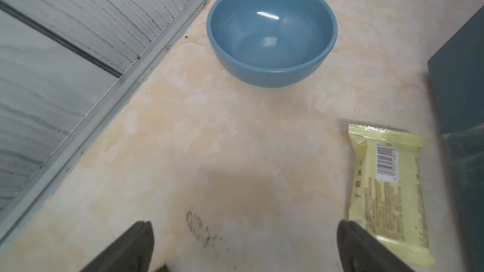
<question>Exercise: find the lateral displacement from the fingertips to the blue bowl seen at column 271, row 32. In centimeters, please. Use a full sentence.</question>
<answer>Measured left/right from the fingertips, the blue bowl sits 3.8 centimeters right.</answer>
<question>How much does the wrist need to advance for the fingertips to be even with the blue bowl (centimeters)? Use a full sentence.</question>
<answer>The along-axis distance from the fingertips to the blue bowl works out to 17.6 centimeters.</answer>
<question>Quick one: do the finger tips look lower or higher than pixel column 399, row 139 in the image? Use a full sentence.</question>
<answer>The finger tips are lower in the image.</answer>
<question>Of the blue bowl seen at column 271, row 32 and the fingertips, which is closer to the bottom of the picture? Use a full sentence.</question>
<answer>The fingertips are nearer the bottom of the picture than the blue bowl seen at column 271, row 32.</answer>
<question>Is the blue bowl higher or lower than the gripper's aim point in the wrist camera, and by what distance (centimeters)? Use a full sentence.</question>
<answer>To bring the jaws onto the blue bowl vertically in the wrist view, the gripper should travel 6.1 centimeters up.</answer>
